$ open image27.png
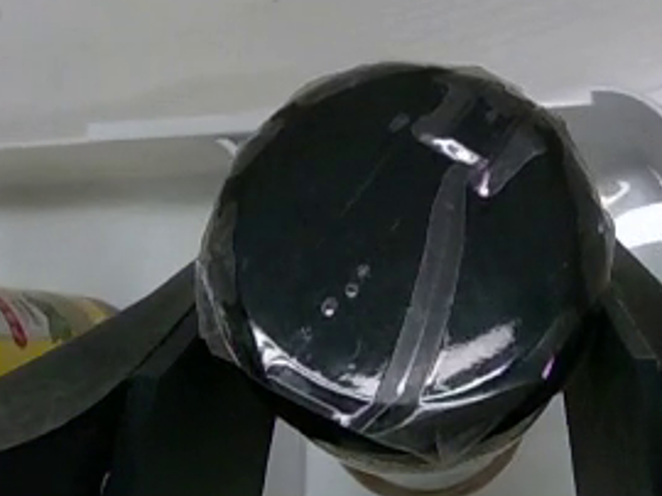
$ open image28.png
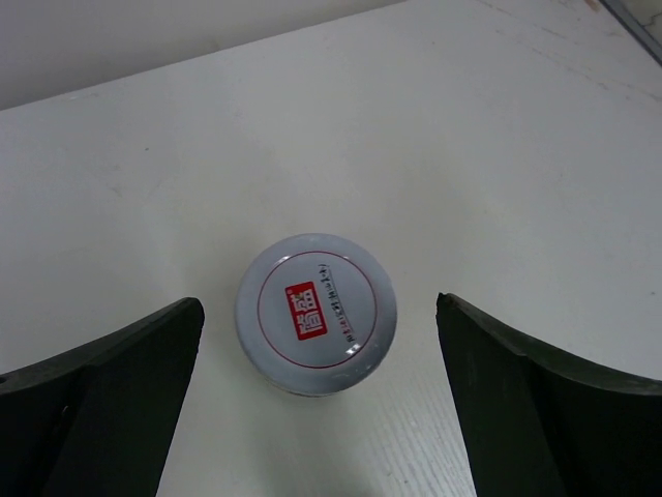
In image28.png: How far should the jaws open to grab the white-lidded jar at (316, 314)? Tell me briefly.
Maybe 0.059 metres.

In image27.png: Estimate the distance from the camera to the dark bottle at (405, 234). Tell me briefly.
About 0.099 metres.

